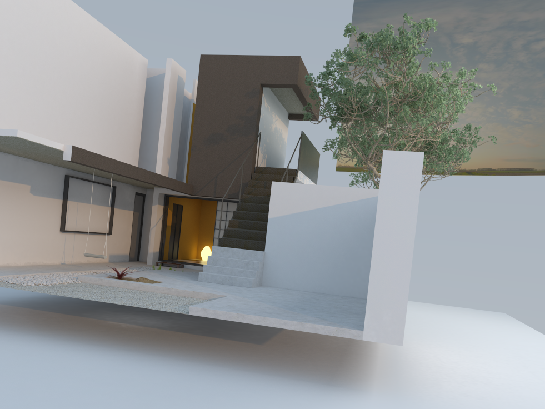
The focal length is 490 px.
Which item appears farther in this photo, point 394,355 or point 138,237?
point 138,237

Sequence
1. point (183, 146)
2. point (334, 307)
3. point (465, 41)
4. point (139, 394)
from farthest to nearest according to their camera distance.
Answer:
point (465, 41) → point (183, 146) → point (334, 307) → point (139, 394)

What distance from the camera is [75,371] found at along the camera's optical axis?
18.3ft

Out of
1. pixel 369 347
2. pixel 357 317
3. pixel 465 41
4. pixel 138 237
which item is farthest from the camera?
pixel 465 41

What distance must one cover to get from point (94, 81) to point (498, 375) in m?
10.7

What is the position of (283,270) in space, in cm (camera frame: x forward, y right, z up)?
(1035, 23, -141)

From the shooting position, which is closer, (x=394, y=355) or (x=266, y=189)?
(x=394, y=355)

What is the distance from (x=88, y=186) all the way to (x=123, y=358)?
6.73 m

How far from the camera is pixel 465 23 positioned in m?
23.0

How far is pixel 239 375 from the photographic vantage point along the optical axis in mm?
6050

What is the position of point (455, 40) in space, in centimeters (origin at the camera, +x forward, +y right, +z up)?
(2313, 833, 740)

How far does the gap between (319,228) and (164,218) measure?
573 centimetres

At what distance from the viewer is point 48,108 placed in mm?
10643

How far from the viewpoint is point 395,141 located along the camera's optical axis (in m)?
11.6

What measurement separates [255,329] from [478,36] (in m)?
19.1

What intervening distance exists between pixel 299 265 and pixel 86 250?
551 centimetres

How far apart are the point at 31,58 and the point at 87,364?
22.7 ft

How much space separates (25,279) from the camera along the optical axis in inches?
319

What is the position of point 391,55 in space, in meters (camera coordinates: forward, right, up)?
(9.64, 2.26, 2.82)

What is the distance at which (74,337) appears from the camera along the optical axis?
23.6 feet

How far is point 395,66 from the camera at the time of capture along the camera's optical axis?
1061cm

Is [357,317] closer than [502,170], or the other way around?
[357,317]

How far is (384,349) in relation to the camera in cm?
861
